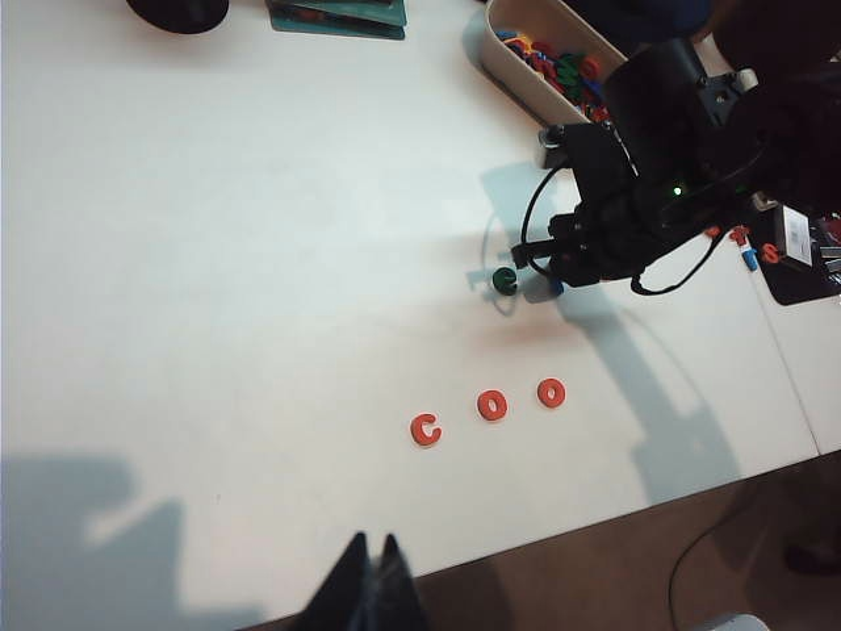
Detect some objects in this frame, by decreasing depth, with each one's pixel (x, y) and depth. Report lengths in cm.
1. beige plastic bin: [553, 23]; 63.5 cm
2. red letter: [418, 433]; 45.7 cm

